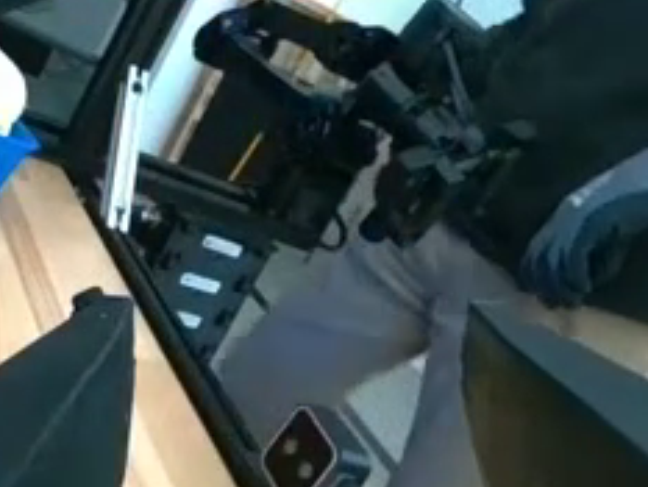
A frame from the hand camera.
Distance of pixel (454, 290) from the lens in inches? Answer in JSON.
=> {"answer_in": 34.2}
Distance of pixel (198, 402) from the lens in inches? Answer in JSON.
=> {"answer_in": 21.7}
Distance of pixel (162, 357) from the lens in inches? Answer in JSON.
=> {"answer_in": 23.1}
